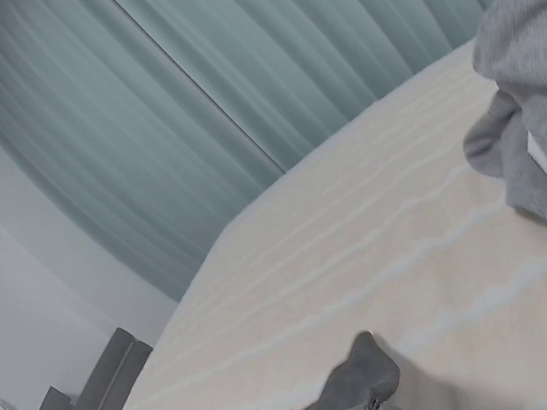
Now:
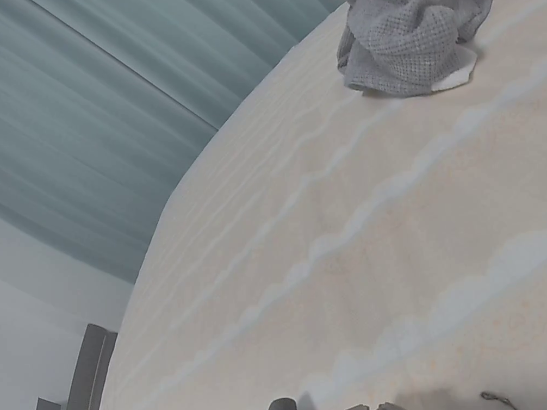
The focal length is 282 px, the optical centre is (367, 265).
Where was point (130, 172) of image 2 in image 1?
[190, 194]
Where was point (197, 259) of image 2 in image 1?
[264, 340]
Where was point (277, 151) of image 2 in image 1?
[382, 243]
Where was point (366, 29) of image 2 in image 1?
out of view
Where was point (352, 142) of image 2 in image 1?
[515, 285]
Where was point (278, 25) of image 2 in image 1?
[358, 77]
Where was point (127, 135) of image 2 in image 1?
[193, 157]
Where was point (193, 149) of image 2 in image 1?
[255, 185]
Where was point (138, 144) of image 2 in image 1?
[202, 169]
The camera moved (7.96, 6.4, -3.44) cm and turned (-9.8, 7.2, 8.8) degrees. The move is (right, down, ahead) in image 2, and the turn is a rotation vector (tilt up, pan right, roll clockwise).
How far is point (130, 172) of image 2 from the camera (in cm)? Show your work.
In image 1: (190, 194)
Lens distortion: too large to triangulate
Depth by eye ~ 135.5 cm
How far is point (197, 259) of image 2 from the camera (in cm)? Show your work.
In image 1: (264, 340)
Lens distortion: too large to triangulate
Depth by eye ~ 34.6 cm
